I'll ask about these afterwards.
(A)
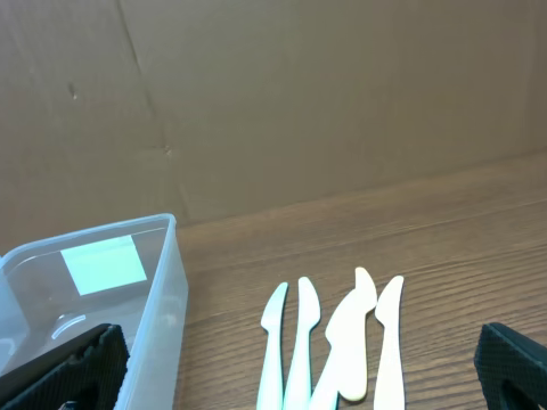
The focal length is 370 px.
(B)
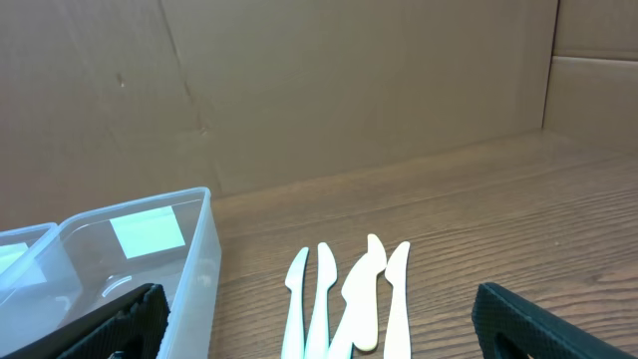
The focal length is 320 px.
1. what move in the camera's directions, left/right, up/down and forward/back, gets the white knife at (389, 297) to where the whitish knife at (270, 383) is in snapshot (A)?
left by 117 mm; down by 54 mm; back by 70 mm
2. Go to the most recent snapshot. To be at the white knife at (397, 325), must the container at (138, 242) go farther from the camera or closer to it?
closer
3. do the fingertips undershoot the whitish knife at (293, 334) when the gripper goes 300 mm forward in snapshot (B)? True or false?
false
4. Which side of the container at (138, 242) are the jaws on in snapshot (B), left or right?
right
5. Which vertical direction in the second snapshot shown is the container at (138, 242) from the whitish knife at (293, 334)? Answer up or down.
up
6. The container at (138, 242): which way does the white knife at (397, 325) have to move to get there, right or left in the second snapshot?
left
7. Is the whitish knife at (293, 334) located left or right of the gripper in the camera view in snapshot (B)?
left
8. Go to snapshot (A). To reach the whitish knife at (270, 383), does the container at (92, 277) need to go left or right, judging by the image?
right
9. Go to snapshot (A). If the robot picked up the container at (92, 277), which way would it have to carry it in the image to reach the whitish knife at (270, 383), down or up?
down
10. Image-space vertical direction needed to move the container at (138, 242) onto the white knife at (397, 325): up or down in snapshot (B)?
down
